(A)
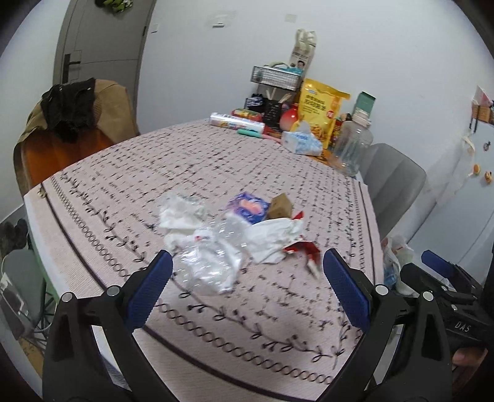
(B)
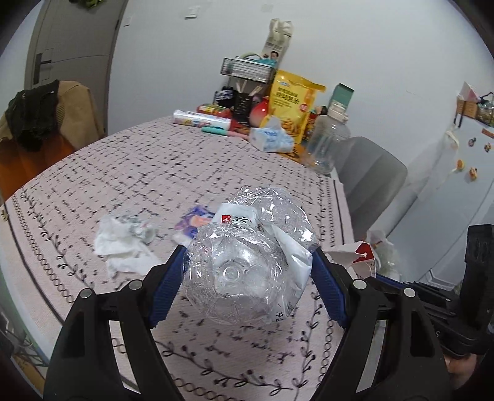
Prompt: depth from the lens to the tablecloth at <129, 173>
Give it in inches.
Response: 12.7

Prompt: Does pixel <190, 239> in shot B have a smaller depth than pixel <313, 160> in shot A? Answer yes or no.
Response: yes

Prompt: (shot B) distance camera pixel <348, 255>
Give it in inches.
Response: 6.1

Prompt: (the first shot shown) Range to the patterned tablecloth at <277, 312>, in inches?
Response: 7.3

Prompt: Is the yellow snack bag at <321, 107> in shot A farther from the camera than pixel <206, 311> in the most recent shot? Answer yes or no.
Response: yes

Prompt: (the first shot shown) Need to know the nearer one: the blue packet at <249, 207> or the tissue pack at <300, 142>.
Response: blue packet

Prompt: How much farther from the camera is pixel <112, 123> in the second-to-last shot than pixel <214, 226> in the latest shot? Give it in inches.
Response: 15.7

